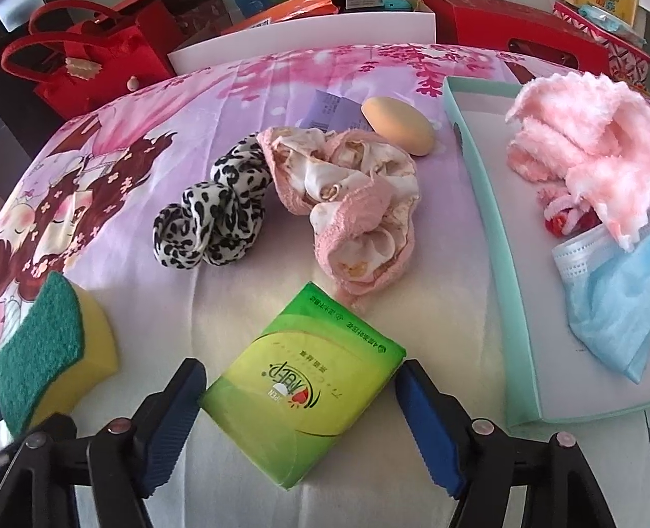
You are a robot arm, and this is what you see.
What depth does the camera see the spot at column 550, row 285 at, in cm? About 12.5 cm from the camera.
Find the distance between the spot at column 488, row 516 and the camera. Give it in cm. Maybe 4.2 cm.
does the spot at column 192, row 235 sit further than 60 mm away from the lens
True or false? True
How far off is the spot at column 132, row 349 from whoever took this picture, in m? It's roughly 0.137 m from the lens.
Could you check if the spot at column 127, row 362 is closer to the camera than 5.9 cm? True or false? False
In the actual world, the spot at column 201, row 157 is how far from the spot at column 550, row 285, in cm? Around 24.4 cm, point to point.
